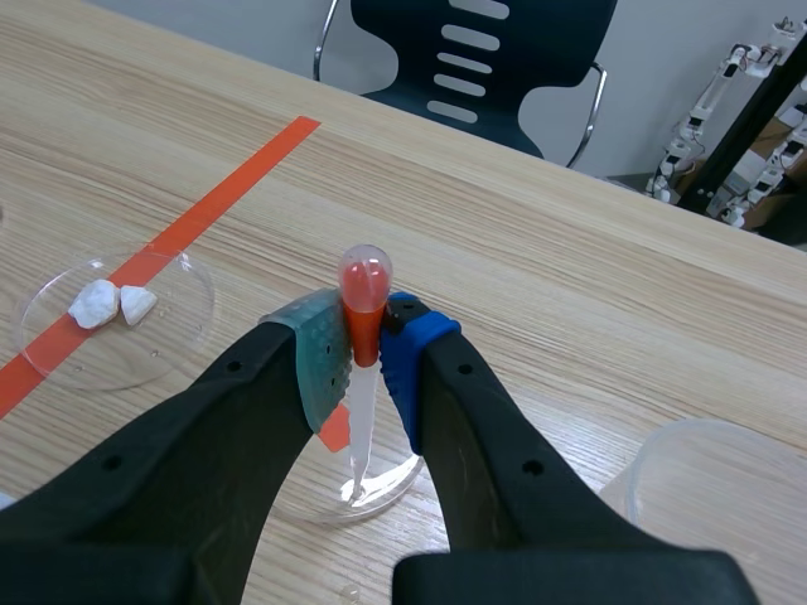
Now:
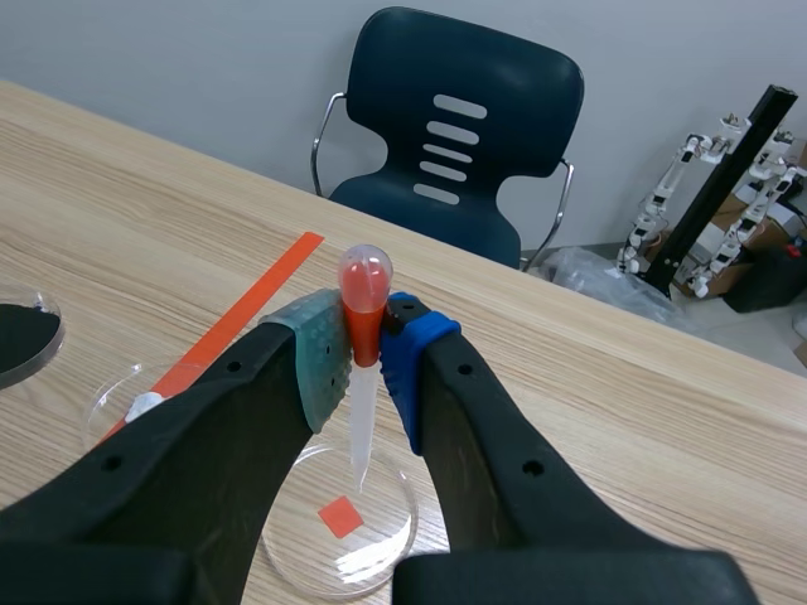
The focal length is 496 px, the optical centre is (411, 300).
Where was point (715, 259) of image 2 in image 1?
[754, 187]
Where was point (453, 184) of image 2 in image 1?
[470, 100]
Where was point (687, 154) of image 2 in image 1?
[731, 67]
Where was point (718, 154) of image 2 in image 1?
[766, 66]
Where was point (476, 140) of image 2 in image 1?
[496, 46]
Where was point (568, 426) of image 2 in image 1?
[614, 329]
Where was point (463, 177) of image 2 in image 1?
[482, 91]
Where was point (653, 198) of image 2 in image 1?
[689, 120]
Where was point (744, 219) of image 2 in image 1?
[790, 142]
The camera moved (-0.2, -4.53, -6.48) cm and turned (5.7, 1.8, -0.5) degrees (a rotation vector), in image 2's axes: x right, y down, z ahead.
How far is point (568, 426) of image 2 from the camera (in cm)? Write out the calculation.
Match in image 1: (614, 329)
Lens distortion: small
Without the rotation = (614, 329) rotated by (-5.7, -1.8, 0.5) degrees = (598, 380)
Disparity in y = 380 - 426 = -46 px
Pixels from centre = 380 - 300 = 80 px
Depth = (focal length * move down - pixels from centre * move ahead) / disparity = (496 * (-4.53) - 80 * (-6.48)) / (-46) = (-2246.88 - (-518.4)) / (-46) = -1728.48 / (-46) = 37.6 cm
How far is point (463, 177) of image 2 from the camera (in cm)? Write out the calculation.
Match in image 1: (482, 91)
Lens distortion: small
Without the rotation = (482, 91) rotated by (-5.7, -1.8, 0.5) degrees = (465, 148)
Disparity in y = 148 - 177 = -29 px
Pixels from centre = 148 - 300 = -152 px
Depth = (focal length * move down - pixels from centre * move ahead) / disparity = (496 * (-4.53) - (-152) * (-6.48)) / (-29) = (-2246.88 - 984.96) / (-29) = -3231.84 / (-29) = 111.4 cm
